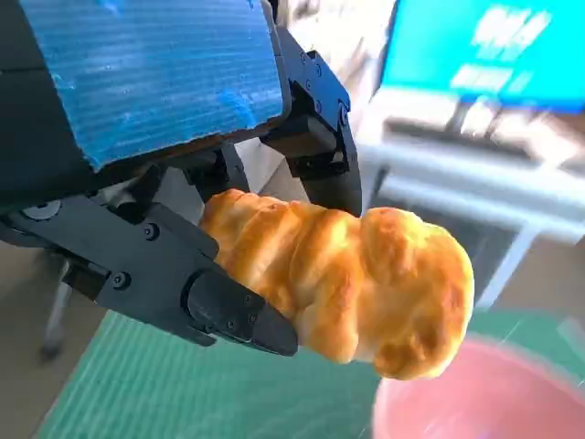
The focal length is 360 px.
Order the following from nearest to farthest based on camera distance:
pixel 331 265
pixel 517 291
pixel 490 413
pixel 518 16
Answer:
pixel 331 265, pixel 490 413, pixel 518 16, pixel 517 291

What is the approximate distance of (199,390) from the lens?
0.331 metres

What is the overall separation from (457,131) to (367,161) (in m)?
0.372

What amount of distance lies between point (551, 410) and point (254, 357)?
26.4 cm

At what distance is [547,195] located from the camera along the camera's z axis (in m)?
0.906

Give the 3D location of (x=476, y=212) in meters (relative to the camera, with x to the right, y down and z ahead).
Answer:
(0.523, -0.026, 1.006)

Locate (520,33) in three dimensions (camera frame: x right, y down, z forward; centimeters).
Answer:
(59.2, -48.6, 91.6)

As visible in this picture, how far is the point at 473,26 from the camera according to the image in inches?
36.21

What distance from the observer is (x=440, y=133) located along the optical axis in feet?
3.703

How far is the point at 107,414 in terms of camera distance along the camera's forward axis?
296mm

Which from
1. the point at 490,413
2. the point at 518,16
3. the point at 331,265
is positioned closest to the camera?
the point at 331,265

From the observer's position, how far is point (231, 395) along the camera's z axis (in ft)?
1.087

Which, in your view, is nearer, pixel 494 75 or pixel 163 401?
pixel 163 401

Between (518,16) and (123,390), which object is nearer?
(123,390)

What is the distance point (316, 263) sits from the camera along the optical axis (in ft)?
0.439

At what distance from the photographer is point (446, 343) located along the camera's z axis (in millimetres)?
127

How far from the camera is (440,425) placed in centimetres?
31.1

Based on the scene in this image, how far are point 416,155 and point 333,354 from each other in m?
0.935

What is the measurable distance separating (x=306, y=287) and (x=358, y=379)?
0.282 metres

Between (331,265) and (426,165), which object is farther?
(426,165)

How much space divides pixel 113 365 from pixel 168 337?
0.057 m

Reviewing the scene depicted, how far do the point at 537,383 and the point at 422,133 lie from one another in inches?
37.11

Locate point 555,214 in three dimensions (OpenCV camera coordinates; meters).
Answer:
(0.692, -0.019, 0.930)
